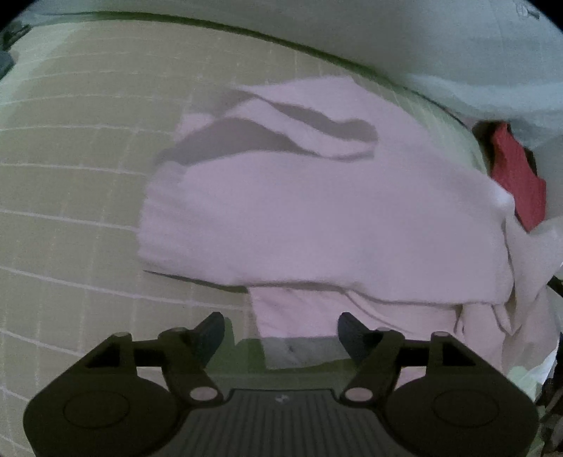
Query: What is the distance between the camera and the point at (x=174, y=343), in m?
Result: approx. 0.084 meters
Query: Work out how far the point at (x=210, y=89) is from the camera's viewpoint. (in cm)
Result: approx. 23.6 centimeters
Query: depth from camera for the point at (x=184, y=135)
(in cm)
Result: approx. 20.2 centimeters
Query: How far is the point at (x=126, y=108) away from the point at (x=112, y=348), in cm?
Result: approx. 23.3 centimeters
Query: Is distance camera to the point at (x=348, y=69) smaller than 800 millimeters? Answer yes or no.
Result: yes
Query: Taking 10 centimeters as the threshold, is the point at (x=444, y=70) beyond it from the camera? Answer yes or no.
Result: yes
